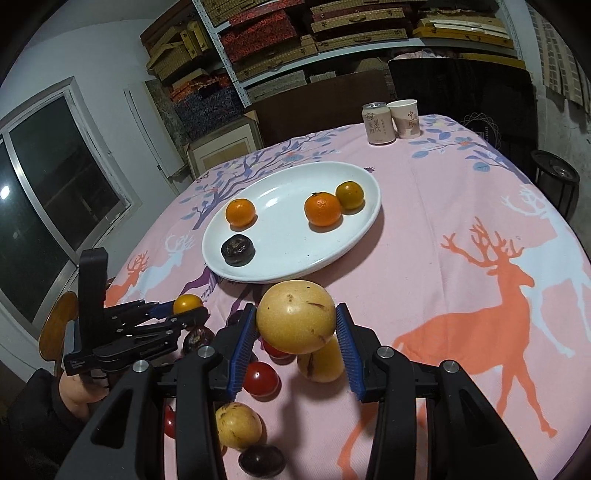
Depth of the yellow fruit @ (295, 316) from the viewer? (Unit: cm) Number only. 10.7
I'm wondering how far the yellow fruit @ (295, 316) is from the spot at (125, 146). (Unit: cm) Number only. 167.6
Camera distance of the spot at (125, 146)? (Unit: cm) Number only. 107.9
how far away is the spot at (311, 413) from the camera in this shot
(Unit: cm) Number only. 14.3
Tell me how far into the scene the spot at (378, 108) sits, measured from the camera. (Unit: cm) Number only. 38.9
